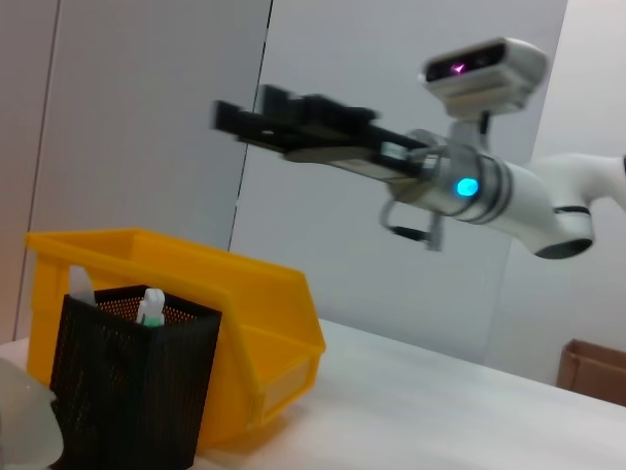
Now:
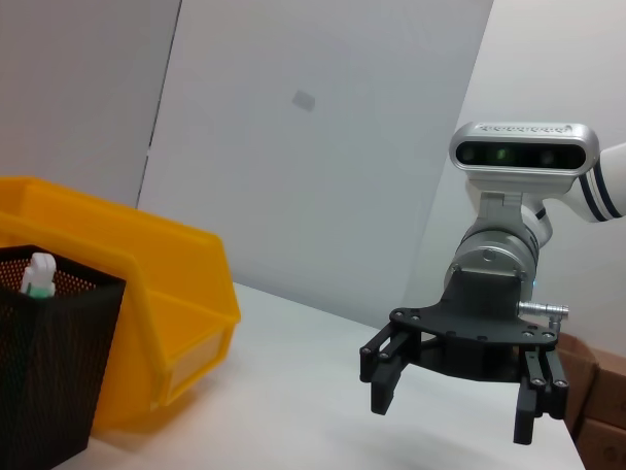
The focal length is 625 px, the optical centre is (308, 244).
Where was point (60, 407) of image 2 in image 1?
[169, 425]
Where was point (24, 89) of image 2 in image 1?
[130, 151]
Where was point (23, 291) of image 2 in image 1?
[138, 321]
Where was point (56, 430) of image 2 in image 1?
[166, 445]
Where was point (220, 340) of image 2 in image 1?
[308, 369]
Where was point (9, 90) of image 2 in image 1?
[118, 153]
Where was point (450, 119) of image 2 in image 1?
[525, 150]
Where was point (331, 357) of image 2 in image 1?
[416, 387]
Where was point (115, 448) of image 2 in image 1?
[217, 466]
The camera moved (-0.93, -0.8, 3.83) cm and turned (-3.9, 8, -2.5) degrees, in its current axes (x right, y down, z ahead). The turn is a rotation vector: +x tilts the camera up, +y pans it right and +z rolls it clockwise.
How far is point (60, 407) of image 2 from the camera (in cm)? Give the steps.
Same point in image 1: (169, 425)
Lens distortion: small
Corrected for the turn = (169, 425) rotated by (3.9, -8, 2.5) degrees = (70, 378)
Shift in y = 378 − 407 = -29 px
Pixels from centre = 378 − 244 = 134 px
Depth = (focal length × move down − pixels from centre × move ahead) ÷ shift = (625 × (-0.8) − 134 × 3.83) ÷ (-29) = (-500 − 513.22) ÷ (-29) = -1013.22 ÷ (-29) = 34.9 cm
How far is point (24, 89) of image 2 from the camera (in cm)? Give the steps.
Same point in image 1: (130, 151)
Lens distortion: small
Corrected for the turn = (130, 151) rotated by (3.9, -8, 2.5) degrees = (33, 91)
Shift in x = 33 − 24 = 9 px, too small to triangulate
Depth by eye ≈ 60.8 cm
